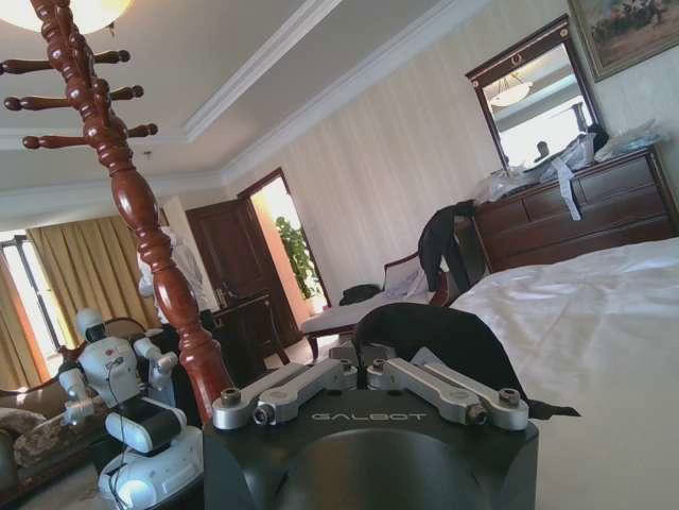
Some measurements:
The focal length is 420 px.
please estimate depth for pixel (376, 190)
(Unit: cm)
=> approx. 419.1 cm
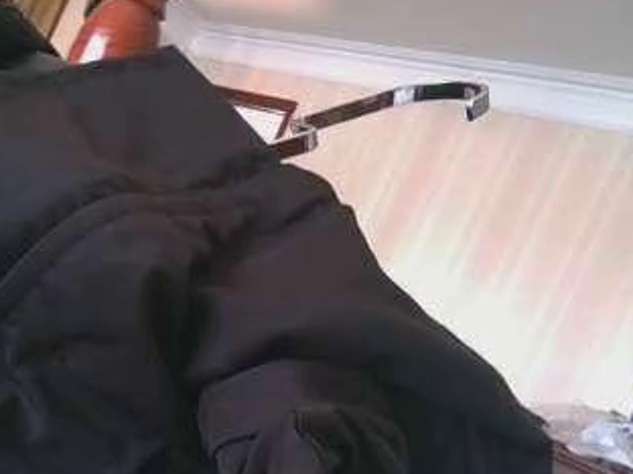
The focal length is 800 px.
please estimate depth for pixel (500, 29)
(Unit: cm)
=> approx. 382.0 cm
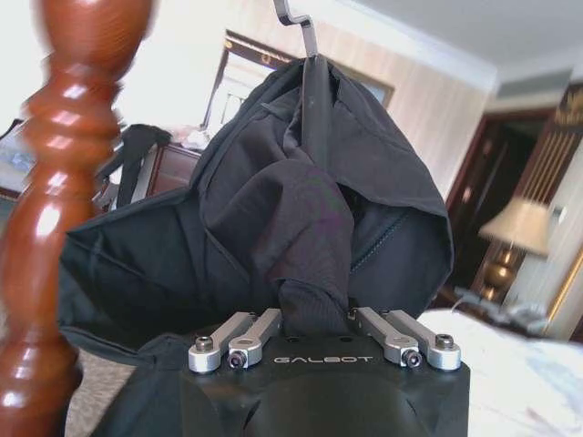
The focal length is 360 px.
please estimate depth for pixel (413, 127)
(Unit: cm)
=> approx. 353.0 cm
